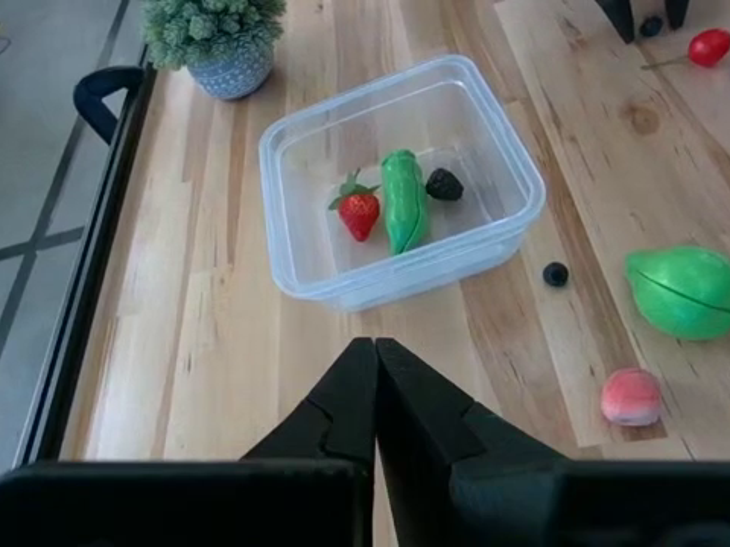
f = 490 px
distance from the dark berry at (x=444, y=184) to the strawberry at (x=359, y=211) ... 7 centimetres.
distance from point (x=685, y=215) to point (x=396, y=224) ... 18 centimetres.
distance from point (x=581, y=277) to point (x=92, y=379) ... 37 centimetres.
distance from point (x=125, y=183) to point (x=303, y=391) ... 33 centimetres.
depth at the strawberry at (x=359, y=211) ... 37 centimetres.
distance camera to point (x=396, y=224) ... 35 centimetres.
